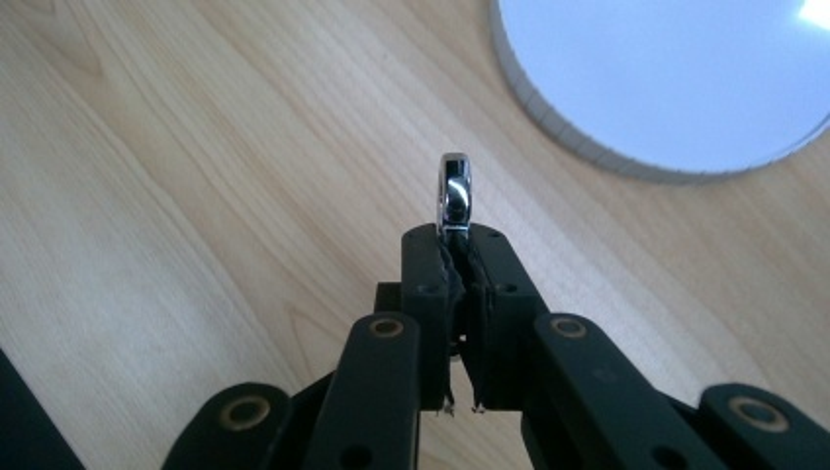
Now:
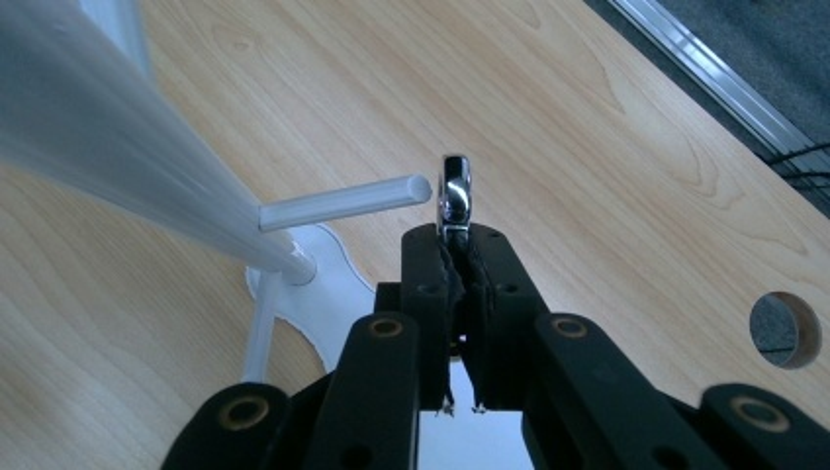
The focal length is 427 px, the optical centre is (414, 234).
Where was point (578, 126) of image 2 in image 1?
out of view
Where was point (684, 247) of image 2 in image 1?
out of view
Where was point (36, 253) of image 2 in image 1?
out of view
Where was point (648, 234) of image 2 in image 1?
out of view
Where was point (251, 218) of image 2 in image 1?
moved
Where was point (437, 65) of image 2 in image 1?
out of view
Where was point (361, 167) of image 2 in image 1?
out of view
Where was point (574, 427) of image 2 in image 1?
on the gripper
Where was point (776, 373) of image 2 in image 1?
out of view
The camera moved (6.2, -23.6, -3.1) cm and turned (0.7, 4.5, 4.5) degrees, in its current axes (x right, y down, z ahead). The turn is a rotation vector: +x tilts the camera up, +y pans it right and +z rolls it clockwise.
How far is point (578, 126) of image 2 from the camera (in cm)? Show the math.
Same point in image 1: out of view, so can't triangulate
Depth ≈ 28.8 cm
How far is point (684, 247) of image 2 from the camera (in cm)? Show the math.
Same point in image 1: out of view, so can't triangulate
Depth ≈ 27.9 cm
